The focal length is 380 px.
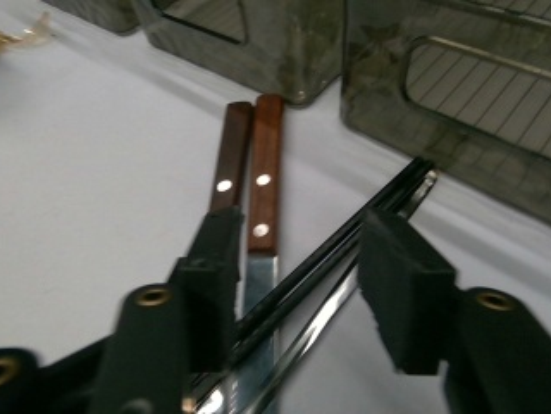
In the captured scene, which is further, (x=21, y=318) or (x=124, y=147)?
(x=124, y=147)

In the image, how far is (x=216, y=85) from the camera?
0.237 meters

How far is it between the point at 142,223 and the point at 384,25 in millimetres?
138

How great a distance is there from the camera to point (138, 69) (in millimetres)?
261

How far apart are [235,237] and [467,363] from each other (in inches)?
2.00

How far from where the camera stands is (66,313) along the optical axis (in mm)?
160

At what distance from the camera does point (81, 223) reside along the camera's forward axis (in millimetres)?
188

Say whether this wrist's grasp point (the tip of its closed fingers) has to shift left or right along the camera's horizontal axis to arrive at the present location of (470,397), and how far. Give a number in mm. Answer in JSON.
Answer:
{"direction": "right", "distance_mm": 26}

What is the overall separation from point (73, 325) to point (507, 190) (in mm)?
191

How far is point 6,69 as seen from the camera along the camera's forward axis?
28.7 cm

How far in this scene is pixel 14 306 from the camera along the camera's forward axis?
0.543ft

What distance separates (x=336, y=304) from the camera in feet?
0.483

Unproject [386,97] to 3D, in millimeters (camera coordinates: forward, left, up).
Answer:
(166, -49, 48)

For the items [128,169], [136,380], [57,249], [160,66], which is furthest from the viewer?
[160,66]

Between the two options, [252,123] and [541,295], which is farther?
[252,123]

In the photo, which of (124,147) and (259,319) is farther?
(124,147)

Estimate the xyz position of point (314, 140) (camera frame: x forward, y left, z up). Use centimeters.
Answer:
(20.0, -2.0, 3.5)

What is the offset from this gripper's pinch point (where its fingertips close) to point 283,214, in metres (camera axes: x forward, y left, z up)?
(0.064, 0.002, 0.003)

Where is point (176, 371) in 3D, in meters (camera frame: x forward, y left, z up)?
(0.051, 0.014, -0.023)

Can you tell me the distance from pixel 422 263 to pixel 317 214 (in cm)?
10.3

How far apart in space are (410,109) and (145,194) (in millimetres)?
134

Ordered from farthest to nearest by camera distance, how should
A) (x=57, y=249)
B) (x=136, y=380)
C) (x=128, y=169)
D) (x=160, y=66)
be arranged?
1. (x=160, y=66)
2. (x=128, y=169)
3. (x=57, y=249)
4. (x=136, y=380)

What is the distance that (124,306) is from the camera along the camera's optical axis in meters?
0.065

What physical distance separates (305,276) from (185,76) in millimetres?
166

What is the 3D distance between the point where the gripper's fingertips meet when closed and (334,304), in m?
0.050

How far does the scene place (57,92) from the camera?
259 mm

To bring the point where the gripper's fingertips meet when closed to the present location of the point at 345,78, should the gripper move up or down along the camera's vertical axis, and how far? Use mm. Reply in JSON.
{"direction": "up", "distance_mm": 67}
